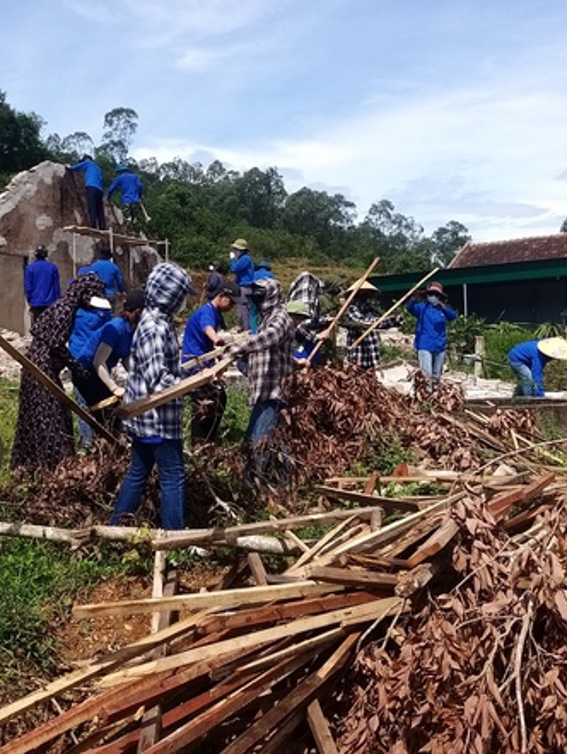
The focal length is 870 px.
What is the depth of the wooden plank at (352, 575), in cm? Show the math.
Edges: (309, 572), (399, 580)
True span ≈ 31.0 cm
Span in the image = √((399 - 309)² + (580 - 572)²) = 90 px
Depth = focal length × true span / span in the image = 870 × 31.0 / 90 = 299.7 cm
